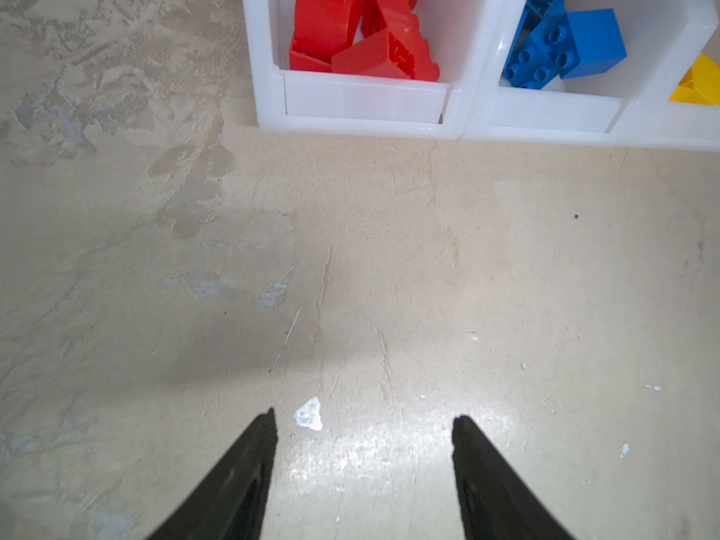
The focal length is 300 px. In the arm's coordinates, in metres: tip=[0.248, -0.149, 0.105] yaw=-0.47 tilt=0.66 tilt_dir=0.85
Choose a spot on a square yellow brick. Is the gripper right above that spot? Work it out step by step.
Square yellow brick: at (706, 83)
Going straight down, the gripper lands at: (334, 379)
Error right in the image: about 0.272 m
Error up in the image: about 0.193 m
Image right, in the arm's axes = (cos(yaw), sin(yaw)) = (cos(-0.47), sin(-0.47)) = (0.892, -0.453)
Image up, in the arm's axes = (-sin(yaw), cos(yaw)) = (0.453, 0.892)
Move = error right * image right + error up * image up = 0.272 * (0.892, -0.453) + 0.193 * (0.453, 0.892) = (0.330, 0.049) m
New position = tip + move = (0.248, -0.149) + (0.330, 0.049) = (0.578, -0.100) m
Distance to move = sqrt(0.330^2 + 0.049^2) = 0.334 m
Lined up (within 0.02 m)? 0.334 >= 0.02, so no
